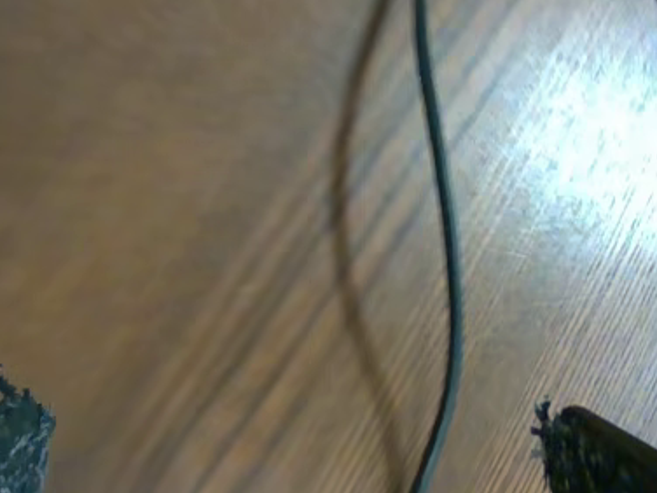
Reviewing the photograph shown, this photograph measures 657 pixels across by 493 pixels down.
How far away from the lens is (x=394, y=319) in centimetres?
17.1

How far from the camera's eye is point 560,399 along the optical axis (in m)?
0.184

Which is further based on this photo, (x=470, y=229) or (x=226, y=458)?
(x=470, y=229)

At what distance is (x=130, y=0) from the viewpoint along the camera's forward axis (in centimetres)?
15.4

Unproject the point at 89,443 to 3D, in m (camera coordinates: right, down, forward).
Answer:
(-0.063, 0.052, 0.148)

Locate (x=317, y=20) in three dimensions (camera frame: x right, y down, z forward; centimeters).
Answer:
(-0.3, -6.7, 16.7)

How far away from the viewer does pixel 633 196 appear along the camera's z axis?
0.636ft

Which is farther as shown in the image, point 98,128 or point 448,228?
point 448,228

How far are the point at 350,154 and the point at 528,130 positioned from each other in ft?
0.200

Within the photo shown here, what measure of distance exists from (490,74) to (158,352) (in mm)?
132

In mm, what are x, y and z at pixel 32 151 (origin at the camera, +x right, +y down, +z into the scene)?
(-78, -25, 147)

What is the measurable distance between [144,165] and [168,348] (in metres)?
0.051

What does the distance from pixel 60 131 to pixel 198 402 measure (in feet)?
0.270

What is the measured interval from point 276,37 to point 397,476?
0.439 ft

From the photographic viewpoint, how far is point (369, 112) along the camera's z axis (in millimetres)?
170

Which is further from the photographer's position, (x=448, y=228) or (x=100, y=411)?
(x=448, y=228)

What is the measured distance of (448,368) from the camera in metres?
0.174

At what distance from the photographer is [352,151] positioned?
16.9cm

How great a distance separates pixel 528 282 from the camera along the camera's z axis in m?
0.182

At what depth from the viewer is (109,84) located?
15.2 centimetres

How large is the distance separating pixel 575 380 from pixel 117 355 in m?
0.141
